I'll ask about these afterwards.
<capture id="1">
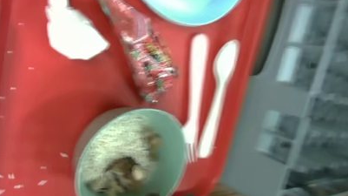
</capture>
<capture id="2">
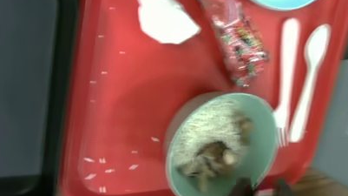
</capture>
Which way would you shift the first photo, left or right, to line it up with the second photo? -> right
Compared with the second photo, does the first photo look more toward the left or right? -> right
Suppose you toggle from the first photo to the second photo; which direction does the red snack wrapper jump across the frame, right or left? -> right
